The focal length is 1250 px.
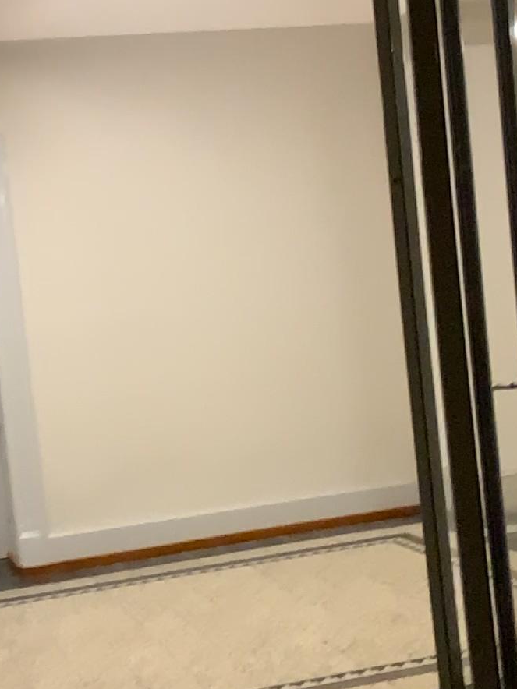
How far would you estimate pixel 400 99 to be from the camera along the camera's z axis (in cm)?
336

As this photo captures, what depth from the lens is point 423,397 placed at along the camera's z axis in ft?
11.1

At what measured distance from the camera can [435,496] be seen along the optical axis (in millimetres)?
3389

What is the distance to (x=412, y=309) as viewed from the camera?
336 centimetres
